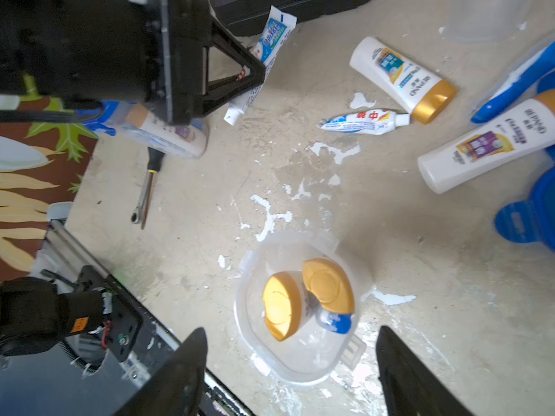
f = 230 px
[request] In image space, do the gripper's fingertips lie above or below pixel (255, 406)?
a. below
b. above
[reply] b
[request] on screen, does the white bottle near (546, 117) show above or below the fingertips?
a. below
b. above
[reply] b
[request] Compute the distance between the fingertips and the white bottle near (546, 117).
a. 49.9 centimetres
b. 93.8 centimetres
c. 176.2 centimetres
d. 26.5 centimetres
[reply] d
